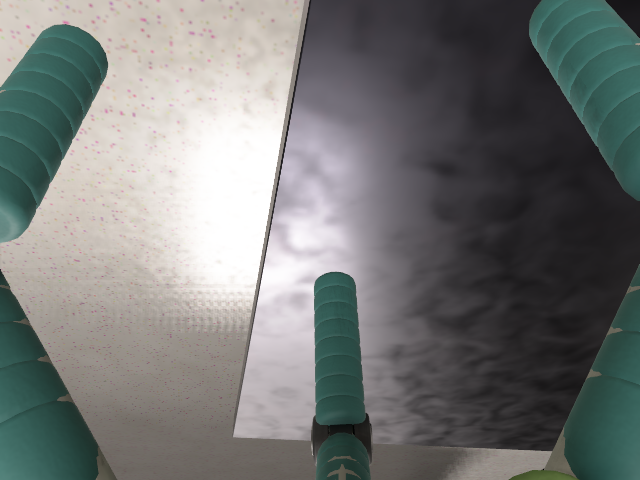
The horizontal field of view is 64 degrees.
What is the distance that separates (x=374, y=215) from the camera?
557mm

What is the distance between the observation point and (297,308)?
695 millimetres

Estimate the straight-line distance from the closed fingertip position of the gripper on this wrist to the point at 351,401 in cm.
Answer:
6.9

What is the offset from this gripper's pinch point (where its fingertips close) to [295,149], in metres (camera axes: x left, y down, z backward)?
(0.024, -0.062, -0.356)

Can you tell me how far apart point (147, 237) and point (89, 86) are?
2024 millimetres

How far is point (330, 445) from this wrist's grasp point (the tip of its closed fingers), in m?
0.08

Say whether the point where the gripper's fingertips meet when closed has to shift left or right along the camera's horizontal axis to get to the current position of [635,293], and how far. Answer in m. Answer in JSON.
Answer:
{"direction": "right", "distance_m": 0.037}

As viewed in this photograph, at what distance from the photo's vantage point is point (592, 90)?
8.2 centimetres

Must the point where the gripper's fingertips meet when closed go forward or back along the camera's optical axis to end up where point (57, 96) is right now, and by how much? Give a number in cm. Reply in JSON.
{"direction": "back", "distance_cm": 3.8}

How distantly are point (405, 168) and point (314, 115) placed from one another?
4.34 inches

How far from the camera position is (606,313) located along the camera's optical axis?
2.371 feet

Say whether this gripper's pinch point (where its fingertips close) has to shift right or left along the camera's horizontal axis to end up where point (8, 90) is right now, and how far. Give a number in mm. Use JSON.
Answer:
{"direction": "left", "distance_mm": 53}

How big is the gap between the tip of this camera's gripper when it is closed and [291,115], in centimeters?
33.9

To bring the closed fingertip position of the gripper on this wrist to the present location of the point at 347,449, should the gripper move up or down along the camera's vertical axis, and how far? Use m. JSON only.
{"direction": "down", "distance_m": 0.077}

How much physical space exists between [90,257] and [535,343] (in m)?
1.84

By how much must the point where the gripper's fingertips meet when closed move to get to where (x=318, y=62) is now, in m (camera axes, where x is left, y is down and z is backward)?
(0.002, -0.120, -0.288)

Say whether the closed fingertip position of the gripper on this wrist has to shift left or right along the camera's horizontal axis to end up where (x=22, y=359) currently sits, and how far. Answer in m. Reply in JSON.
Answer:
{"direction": "left", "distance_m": 0.037}

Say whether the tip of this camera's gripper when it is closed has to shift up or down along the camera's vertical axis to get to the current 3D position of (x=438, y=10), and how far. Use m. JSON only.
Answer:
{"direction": "up", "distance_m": 0.149}

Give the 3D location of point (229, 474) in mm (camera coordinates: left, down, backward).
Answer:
(780, 2022, -4411)

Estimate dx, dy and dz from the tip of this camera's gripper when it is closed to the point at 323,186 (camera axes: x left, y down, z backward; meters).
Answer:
(-0.003, -0.030, -0.394)
